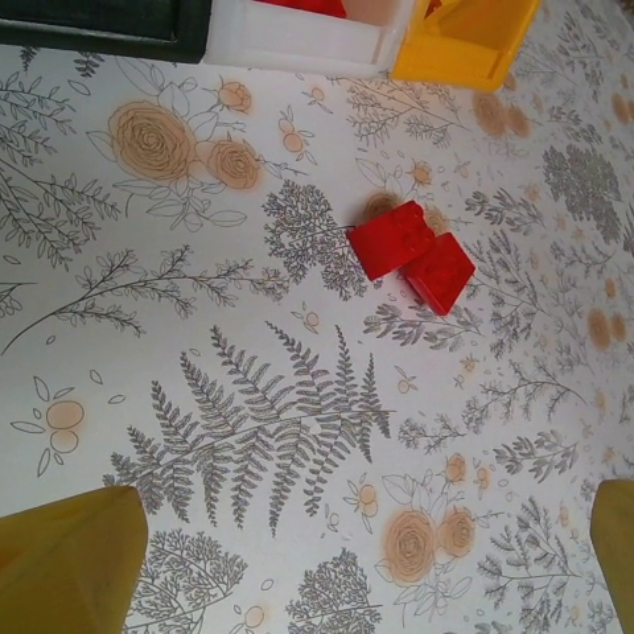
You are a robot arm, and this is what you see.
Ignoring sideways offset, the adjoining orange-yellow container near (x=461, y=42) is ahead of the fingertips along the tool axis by 315 millimeters.
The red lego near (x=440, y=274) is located 238 millimeters from the end effector's fingertips.
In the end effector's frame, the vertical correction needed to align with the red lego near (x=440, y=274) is 43 millimeters down.
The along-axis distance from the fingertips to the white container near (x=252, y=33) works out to 205 millimeters.
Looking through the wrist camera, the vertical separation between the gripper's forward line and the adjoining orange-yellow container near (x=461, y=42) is 88 millimeters up.
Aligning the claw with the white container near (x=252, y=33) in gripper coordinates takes 52 millimeters left and 87 millimeters up.
